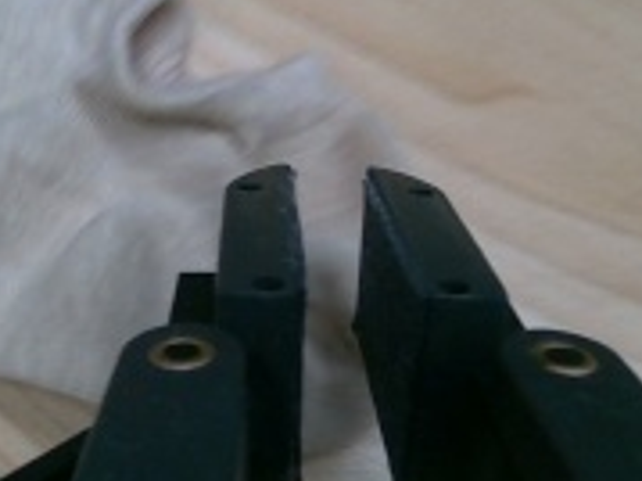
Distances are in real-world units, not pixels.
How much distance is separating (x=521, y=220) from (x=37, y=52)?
92 millimetres

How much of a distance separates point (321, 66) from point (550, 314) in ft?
0.204

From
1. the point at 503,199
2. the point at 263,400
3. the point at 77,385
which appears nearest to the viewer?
the point at 263,400

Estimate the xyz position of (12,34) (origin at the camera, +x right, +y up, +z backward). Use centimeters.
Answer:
(-5.6, 3.7, -13.6)

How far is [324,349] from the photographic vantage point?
0.370 ft

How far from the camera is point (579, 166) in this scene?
0.153m

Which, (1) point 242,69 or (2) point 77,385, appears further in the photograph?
(1) point 242,69

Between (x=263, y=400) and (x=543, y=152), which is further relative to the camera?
(x=543, y=152)

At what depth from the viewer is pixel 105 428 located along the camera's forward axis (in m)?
0.062

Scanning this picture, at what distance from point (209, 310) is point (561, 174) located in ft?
0.295

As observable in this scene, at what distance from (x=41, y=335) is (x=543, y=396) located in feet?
0.218

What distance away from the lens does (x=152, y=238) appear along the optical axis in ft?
0.375

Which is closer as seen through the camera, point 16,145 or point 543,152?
point 16,145

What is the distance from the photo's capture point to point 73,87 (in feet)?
0.425

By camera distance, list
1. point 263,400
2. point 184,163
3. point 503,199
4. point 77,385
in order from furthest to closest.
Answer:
point 503,199
point 184,163
point 77,385
point 263,400

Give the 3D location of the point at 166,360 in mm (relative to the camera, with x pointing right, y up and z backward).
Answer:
(-14, -11, -72)

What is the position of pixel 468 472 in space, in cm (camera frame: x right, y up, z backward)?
(1.5, -2.3, -8.1)

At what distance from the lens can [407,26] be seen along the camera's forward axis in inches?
6.41

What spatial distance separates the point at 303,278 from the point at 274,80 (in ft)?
0.203

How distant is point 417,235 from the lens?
8.8cm

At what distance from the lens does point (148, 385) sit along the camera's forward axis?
6.7cm

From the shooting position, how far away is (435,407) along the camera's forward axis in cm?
7.9
